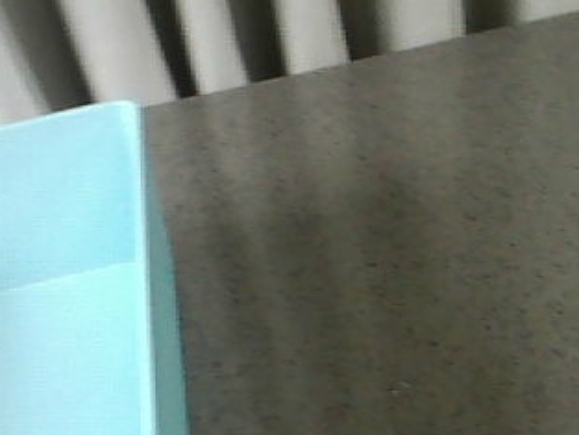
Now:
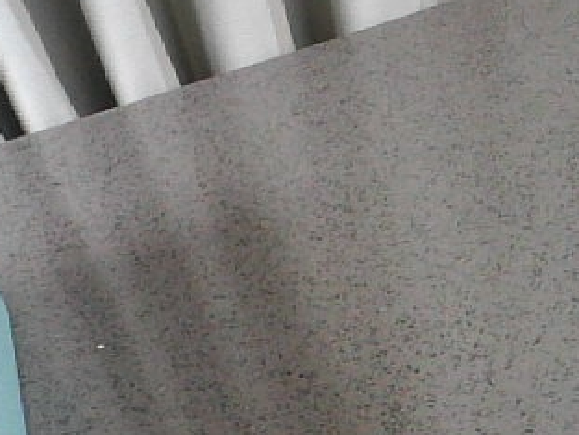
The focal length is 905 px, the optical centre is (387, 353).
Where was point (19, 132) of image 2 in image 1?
[193, 91]
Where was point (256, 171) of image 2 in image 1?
[416, 148]
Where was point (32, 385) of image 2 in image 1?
[191, 327]
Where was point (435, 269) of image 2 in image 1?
out of view
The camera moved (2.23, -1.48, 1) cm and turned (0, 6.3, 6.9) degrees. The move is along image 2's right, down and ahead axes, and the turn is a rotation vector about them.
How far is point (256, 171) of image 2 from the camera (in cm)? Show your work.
In image 1: (416, 148)
Lens distortion: small
Corrected for the turn = (416, 148) rotated by (0, -6.3, -6.9) degrees = (292, 151)
Disparity in x = 292 - 256 = 36 px
Pixels from centre = 292 - 387 = -95 px
Depth = (focal length * move right - pixels from centre * move ahead) / disparity = (905 * 2.23 - (-95) * 1) / 36 = (2018.15 - (-95)) / 36 = 2113.15 / 36 = 58.7 cm
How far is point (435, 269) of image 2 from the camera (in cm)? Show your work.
In image 1: out of view, so can't triangulate
Depth ~ 49.9 cm
